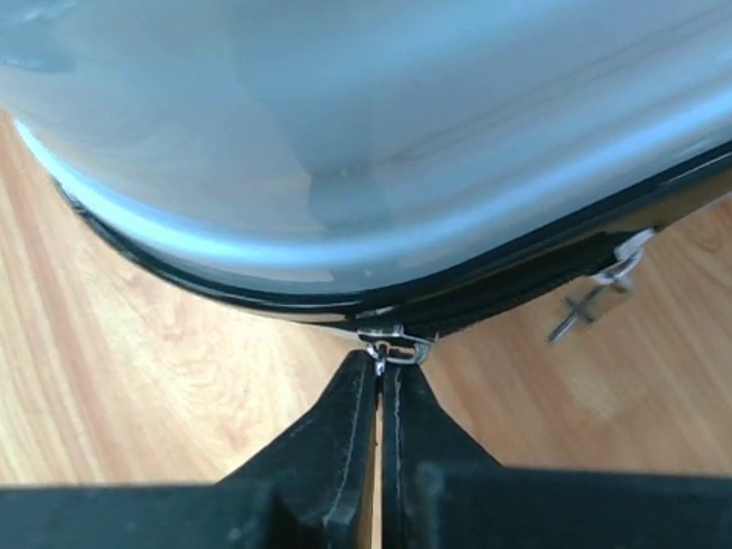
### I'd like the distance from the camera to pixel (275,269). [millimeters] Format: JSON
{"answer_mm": 110}

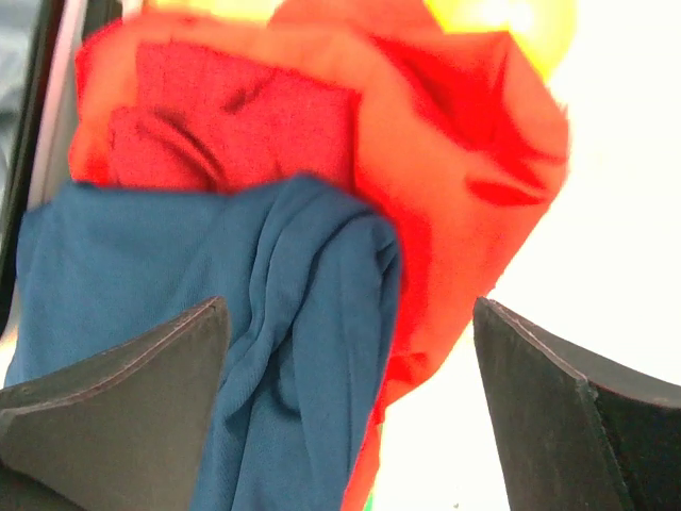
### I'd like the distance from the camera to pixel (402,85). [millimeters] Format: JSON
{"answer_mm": 252}

